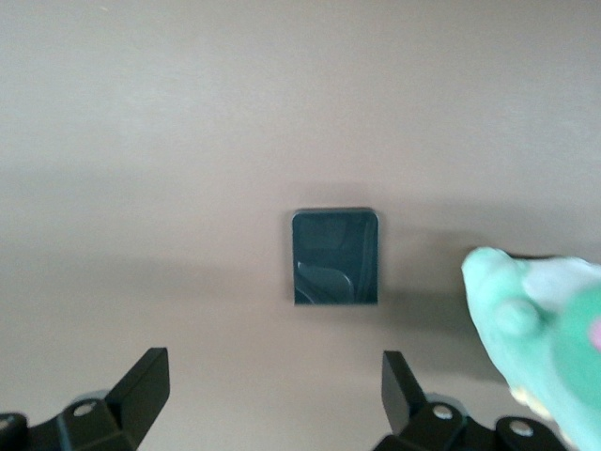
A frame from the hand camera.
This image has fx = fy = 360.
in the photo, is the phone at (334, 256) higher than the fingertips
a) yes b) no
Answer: a) yes
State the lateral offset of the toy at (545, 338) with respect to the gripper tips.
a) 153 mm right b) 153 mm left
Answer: a) 153 mm right
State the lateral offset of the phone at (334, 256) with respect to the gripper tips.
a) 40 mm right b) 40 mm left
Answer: a) 40 mm right
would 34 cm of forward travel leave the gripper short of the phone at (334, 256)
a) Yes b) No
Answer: b) No
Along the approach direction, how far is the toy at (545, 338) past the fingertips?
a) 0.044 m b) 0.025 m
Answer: a) 0.044 m
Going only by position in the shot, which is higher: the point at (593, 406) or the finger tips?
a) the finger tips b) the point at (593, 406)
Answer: a) the finger tips
